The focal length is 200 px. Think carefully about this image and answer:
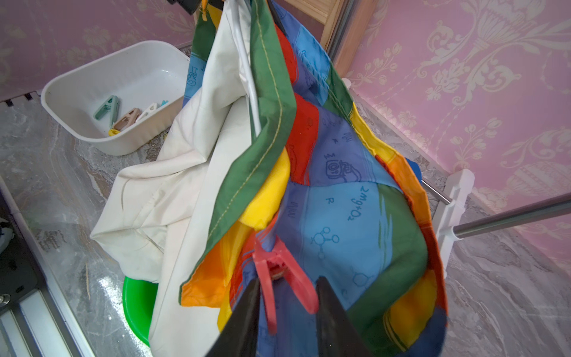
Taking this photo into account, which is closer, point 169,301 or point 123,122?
point 169,301

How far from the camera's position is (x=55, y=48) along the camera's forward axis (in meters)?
0.430

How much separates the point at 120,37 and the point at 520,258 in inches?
42.45

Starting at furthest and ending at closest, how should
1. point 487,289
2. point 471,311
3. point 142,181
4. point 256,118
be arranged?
point 487,289
point 471,311
point 142,181
point 256,118

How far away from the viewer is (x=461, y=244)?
447mm

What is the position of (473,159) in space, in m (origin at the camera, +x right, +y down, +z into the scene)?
(0.466, -0.036, 0.498)

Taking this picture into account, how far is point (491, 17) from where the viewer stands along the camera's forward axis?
14.15 inches

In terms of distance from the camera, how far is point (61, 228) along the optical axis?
31.2 centimetres

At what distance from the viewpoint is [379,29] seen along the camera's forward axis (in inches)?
19.43

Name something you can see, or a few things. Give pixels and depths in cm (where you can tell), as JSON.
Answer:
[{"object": "rainbow jacket", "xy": [340, 201], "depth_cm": 14.5}, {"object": "red clothespin", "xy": [278, 271]}]

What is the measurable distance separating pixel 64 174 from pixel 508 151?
0.883 metres

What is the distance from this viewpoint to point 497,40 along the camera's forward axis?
0.368 metres

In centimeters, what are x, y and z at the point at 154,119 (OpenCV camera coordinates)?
(-24.3, -9.7, 37.0)

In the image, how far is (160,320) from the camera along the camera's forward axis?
190 mm

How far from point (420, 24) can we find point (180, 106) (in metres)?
0.537

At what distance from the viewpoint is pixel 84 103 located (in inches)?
15.54

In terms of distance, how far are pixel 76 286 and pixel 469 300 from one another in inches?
26.65

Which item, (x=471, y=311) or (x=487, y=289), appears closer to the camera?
(x=471, y=311)
